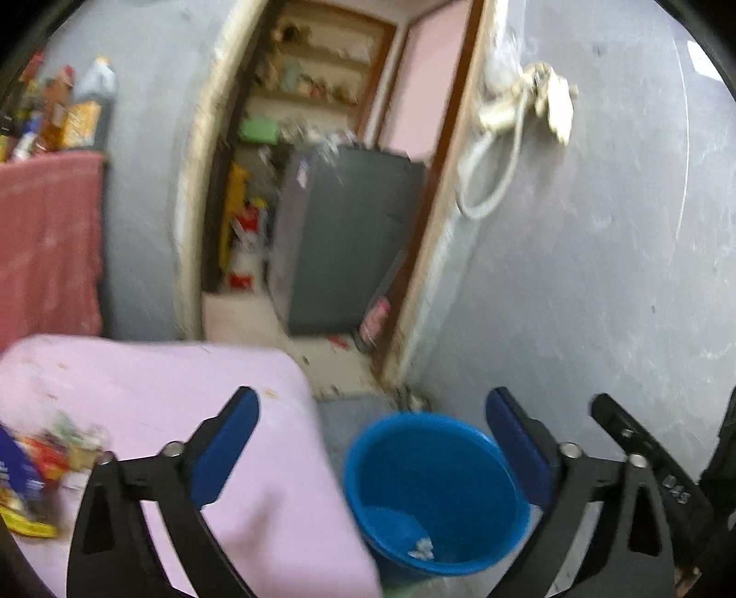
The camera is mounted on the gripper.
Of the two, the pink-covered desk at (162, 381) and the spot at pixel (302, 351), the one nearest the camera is the pink-covered desk at (162, 381).
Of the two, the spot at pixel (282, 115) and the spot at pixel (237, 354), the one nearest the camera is the spot at pixel (237, 354).
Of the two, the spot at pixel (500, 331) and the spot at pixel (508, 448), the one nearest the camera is the spot at pixel (508, 448).
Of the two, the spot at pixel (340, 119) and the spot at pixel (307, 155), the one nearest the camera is the spot at pixel (307, 155).
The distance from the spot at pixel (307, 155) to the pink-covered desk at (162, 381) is 39.8 inches.
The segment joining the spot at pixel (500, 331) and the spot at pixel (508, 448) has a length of 29.4 inches.
